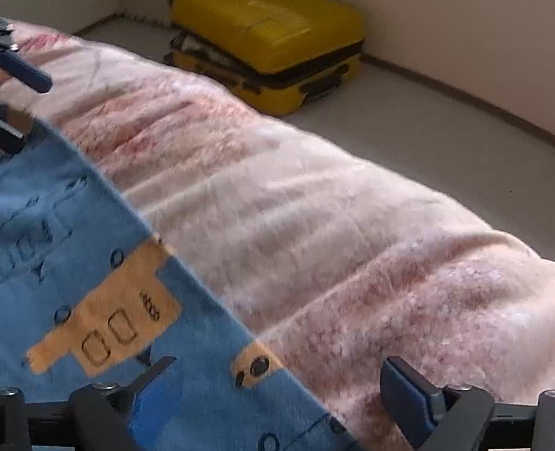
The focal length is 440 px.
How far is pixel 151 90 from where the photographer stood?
33.5 cm

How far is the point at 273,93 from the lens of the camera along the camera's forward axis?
128.0cm

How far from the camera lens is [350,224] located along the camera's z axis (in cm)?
22.4

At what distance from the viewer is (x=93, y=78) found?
365mm

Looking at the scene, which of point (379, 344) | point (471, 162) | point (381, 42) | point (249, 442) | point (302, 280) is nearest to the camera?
point (249, 442)

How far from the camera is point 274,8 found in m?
1.333

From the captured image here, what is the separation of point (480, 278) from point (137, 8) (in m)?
2.375

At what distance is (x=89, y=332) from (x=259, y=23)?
124.3 cm

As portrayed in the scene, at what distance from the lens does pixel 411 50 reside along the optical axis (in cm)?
136.8

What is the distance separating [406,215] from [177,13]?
1.559 m

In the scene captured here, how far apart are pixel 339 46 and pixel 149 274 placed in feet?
4.291

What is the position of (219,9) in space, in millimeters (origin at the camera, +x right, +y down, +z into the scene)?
(-191, -715, 1336)

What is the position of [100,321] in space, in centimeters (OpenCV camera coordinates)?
(-8.4, 4.4, 19.6)

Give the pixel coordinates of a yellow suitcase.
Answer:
[270,28]

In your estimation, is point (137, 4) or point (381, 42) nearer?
point (381, 42)

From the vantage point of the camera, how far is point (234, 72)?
1.349 m

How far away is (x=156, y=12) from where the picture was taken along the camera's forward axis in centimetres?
199.6

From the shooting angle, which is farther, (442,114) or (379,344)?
(442,114)
